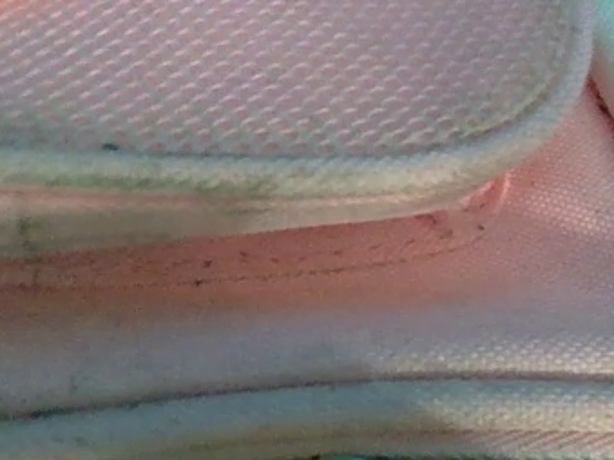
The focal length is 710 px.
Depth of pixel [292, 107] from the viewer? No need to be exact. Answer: 3in
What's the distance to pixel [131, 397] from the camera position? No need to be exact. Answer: 3in
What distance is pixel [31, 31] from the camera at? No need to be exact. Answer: 3in
